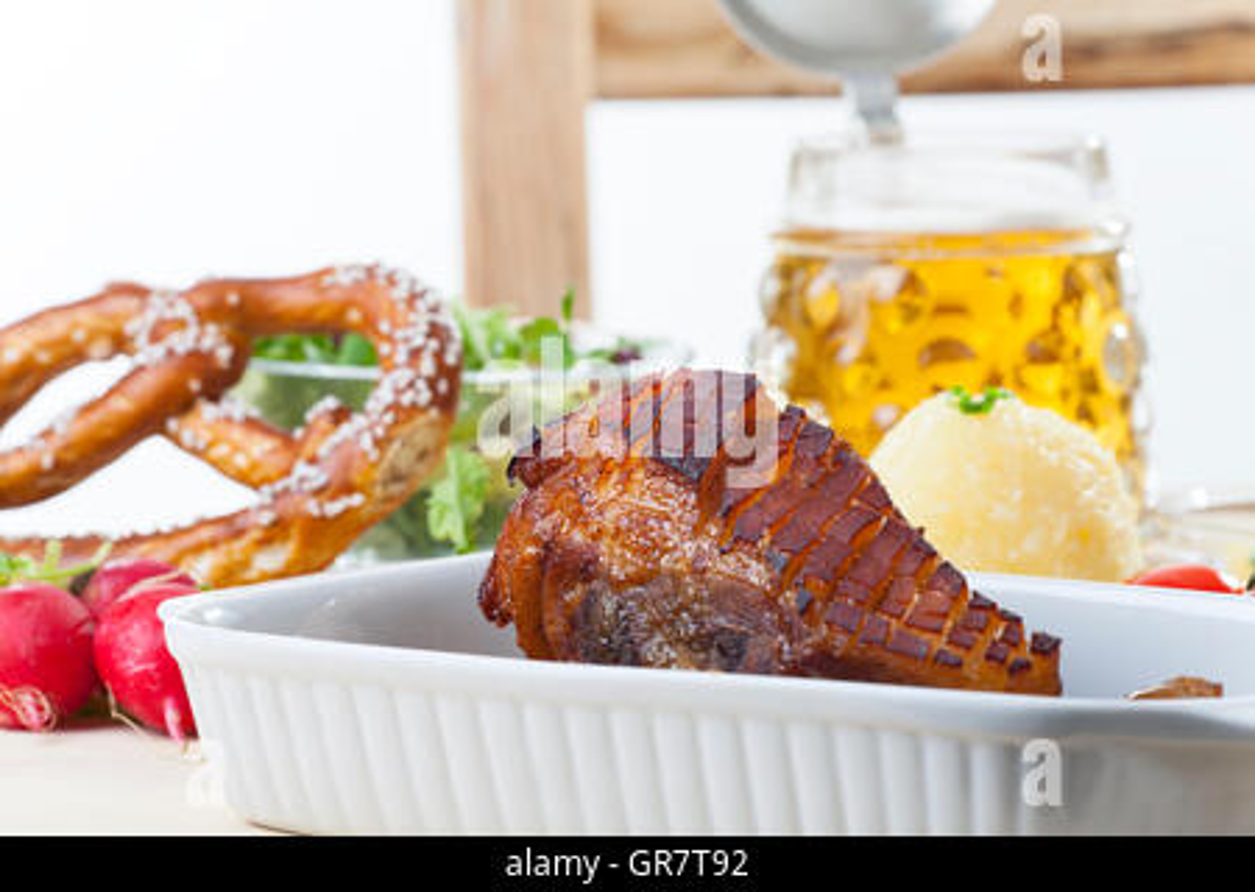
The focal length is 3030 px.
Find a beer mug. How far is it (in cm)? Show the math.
Position in the image: (952, 282)
Endpoints: (773, 260), (1130, 305)
Span in the image = sqrt((1130 - 773)^2 + (305 - 260)^2) = 360 px
Actual span: about 10.3 cm
Distance from the camera = focal length * actual span / span in the image = 3030 * 10.3 / 360 = 86.7 cm
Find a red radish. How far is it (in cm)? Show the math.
Position in the image: (143, 659)
Endpoints: (129, 595), (177, 740)
Span in the image = sqrt((177 - 129)^2 + (740 - 595)^2) = 153 px
Actual span: about 3.4 cm
Distance from the camera = focal length * actual span / span in the image = 3030 * 3.4 / 153 = 67.3 cm
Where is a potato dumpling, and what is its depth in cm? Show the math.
Position in the image: (1010, 489)
Endpoints: (885, 436), (1139, 542)
Span in the image = sqrt((1139 - 885)^2 + (542 - 436)^2) = 275 px
Actual span: about 7.0 cm
Distance from the camera = focal length * actual span / span in the image = 3030 * 7.0 / 275 = 77.1 cm
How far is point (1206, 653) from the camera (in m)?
0.61
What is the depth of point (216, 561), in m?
0.81
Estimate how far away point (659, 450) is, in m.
0.60
